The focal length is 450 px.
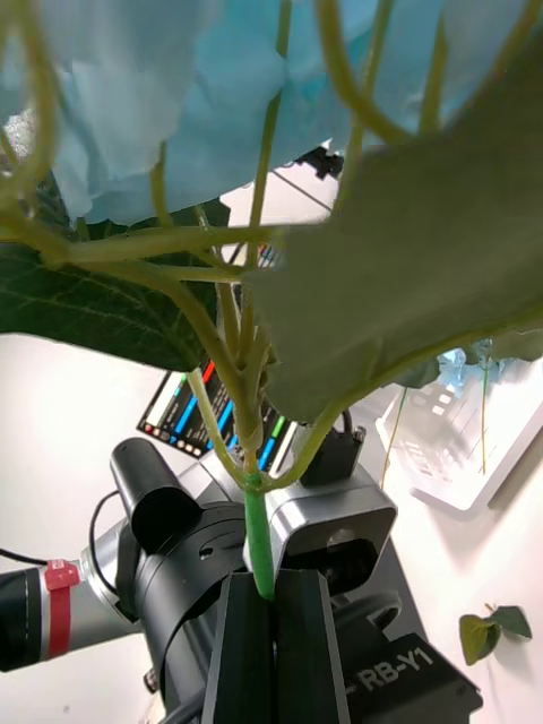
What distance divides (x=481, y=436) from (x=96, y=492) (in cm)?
243.0

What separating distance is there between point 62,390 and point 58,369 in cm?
12.8

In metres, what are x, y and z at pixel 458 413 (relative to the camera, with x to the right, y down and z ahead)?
(0.350, 0.091, 0.804)

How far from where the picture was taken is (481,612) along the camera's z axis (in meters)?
0.562

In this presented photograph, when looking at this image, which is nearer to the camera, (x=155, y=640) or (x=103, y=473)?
(x=155, y=640)

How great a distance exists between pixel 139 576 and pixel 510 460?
52.9cm

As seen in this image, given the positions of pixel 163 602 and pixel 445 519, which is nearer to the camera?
pixel 163 602

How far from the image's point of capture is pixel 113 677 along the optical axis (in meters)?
2.982

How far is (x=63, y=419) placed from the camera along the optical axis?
2.591m

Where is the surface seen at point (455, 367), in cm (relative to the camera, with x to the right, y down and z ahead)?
(35.4, 0.6, 82.9)

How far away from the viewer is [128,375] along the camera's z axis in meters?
2.542

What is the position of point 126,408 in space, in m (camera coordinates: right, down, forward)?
(-0.804, 0.261, 2.559)

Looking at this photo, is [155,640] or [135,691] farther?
[135,691]

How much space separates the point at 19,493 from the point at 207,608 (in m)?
2.925

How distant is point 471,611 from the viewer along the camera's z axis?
577 mm

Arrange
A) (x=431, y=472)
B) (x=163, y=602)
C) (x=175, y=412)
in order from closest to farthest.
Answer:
(x=163, y=602), (x=431, y=472), (x=175, y=412)

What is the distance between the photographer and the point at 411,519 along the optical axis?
82.8 cm

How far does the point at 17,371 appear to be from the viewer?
8.501 ft

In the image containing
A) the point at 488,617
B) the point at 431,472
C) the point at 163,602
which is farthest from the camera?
the point at 431,472

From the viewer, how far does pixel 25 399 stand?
102.20 inches

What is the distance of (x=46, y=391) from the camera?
258.6 cm

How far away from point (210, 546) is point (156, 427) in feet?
5.997

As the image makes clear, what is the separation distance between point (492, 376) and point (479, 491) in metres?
0.235
